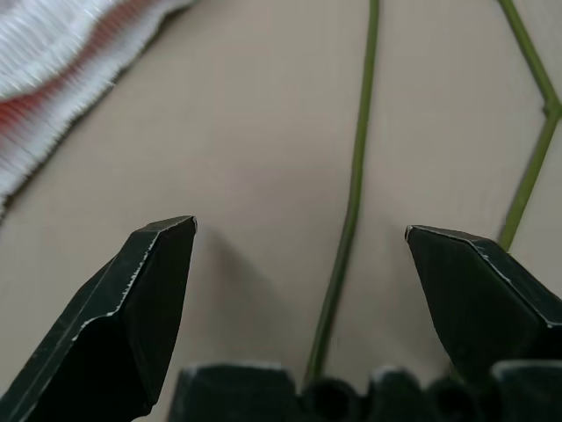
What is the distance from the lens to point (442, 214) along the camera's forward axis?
4.70 inches

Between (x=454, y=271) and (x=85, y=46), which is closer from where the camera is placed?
(x=454, y=271)

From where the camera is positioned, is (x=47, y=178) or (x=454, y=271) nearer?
(x=454, y=271)

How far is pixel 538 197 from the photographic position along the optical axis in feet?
0.394

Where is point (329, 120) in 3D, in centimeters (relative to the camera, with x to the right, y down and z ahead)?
(2.0, -3.4, 13.4)

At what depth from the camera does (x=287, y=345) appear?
0.104 metres

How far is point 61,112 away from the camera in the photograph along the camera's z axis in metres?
0.131

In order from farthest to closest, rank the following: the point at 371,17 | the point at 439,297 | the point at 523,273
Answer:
the point at 371,17, the point at 439,297, the point at 523,273

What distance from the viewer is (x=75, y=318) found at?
0.055 m

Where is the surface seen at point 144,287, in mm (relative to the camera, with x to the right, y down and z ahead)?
(-24, 14, 63)

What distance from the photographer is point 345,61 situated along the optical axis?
0.145 meters

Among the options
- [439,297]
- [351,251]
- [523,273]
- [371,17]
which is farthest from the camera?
[371,17]

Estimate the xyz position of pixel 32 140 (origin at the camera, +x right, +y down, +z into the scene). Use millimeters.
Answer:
(-90, -25, 125)

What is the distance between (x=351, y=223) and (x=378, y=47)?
3.26 inches

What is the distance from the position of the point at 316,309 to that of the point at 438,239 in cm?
4.3

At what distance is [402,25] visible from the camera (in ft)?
0.504

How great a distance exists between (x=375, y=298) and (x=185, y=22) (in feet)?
0.450

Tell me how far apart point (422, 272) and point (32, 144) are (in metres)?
0.139

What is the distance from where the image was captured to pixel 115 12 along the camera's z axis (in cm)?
13.2

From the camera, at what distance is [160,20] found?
0.146 m

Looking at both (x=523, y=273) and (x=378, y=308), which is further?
(x=378, y=308)

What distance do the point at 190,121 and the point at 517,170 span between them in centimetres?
12.3

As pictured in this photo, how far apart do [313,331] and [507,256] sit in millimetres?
59
